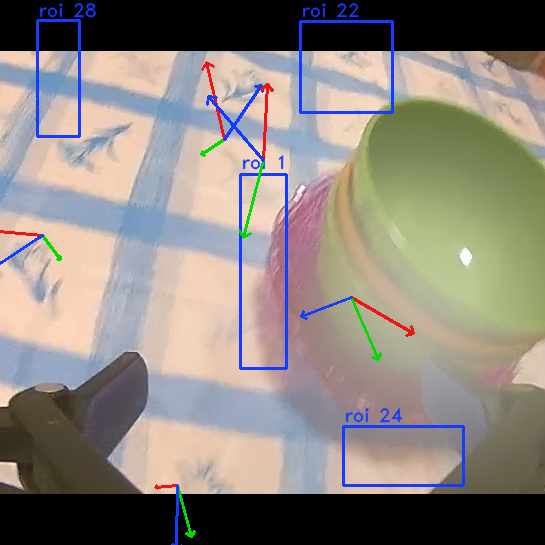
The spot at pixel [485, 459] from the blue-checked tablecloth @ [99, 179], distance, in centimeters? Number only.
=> 33.7
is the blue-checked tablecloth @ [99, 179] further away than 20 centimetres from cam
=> Yes
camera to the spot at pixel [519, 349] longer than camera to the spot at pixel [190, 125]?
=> No
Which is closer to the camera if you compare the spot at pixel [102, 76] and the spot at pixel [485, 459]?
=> spot at pixel [485, 459]
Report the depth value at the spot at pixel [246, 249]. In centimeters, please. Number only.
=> 36.5
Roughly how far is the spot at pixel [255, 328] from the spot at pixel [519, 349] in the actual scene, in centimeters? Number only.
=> 15.9
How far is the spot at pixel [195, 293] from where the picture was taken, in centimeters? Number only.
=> 33.4
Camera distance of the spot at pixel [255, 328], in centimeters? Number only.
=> 33.4
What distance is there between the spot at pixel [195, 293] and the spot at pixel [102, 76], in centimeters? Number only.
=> 22.0
